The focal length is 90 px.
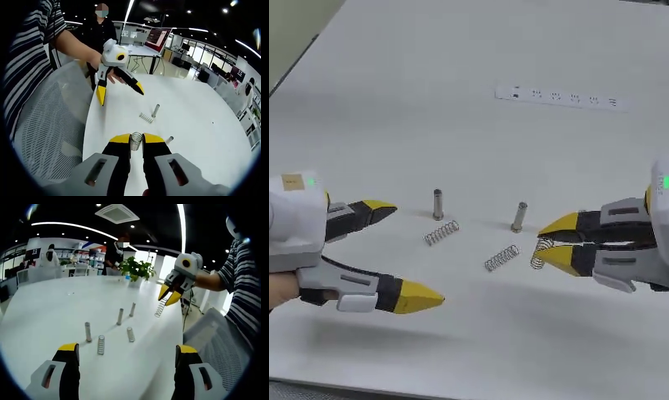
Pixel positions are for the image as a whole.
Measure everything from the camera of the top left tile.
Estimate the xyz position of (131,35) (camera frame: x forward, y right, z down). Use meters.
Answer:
(4.402, -0.145, -3.839)

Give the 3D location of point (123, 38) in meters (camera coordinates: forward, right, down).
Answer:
(4.532, -0.661, -3.677)

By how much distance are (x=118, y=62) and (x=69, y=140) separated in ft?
0.93

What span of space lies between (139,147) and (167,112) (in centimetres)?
19.8

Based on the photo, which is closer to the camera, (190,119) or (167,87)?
(190,119)

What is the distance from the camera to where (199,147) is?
21.2cm

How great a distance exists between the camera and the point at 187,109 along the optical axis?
378 mm

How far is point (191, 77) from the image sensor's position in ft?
10.90

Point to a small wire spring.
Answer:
[137,136]

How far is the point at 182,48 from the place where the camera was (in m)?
3.63

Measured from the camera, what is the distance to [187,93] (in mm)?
515

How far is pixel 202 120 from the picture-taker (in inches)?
12.63

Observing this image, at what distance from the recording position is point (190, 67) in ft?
13.38

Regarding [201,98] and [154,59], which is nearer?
[201,98]

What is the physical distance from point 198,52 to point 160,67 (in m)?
3.42

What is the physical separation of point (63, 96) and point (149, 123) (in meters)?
0.30

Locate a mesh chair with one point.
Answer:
(45,134)

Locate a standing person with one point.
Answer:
(99, 28)

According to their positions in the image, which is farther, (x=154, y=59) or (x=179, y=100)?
(x=154, y=59)

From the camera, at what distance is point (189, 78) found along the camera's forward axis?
3187mm
